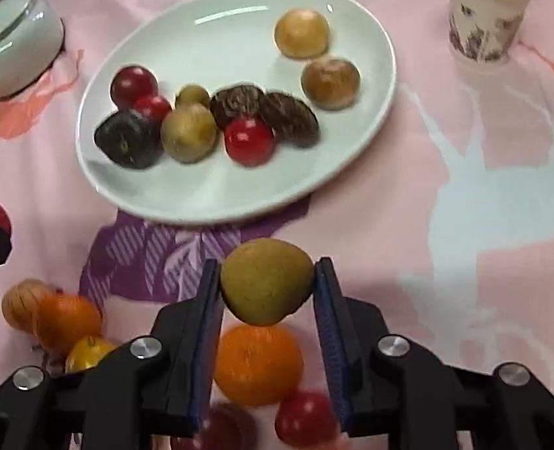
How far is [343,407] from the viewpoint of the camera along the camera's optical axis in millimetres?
73

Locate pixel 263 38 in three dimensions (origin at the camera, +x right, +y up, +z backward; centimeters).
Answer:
(-1.2, 16.5, -33.2)

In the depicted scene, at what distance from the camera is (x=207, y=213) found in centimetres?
22.7

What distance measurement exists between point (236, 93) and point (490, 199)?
0.614ft

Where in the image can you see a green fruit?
(267, 279)

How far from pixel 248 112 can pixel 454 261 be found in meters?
0.166

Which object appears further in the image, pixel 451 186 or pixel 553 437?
pixel 451 186

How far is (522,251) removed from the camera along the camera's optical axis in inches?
8.22

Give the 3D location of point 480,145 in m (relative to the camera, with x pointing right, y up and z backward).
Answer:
(0.139, 0.050, -0.246)

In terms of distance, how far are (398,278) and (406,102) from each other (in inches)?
5.23

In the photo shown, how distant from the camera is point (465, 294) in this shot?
21.0cm

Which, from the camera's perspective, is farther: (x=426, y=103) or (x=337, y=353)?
(x=426, y=103)

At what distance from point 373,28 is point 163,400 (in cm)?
29.6

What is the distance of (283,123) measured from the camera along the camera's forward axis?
0.246 metres

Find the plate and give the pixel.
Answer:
[237,192]

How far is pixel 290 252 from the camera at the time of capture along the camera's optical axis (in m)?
0.115

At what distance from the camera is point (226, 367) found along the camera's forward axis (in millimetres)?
189

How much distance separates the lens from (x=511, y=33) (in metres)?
0.241

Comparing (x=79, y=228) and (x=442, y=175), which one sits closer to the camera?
(x=442, y=175)

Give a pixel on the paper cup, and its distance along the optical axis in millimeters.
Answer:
(489, 9), 219 millimeters
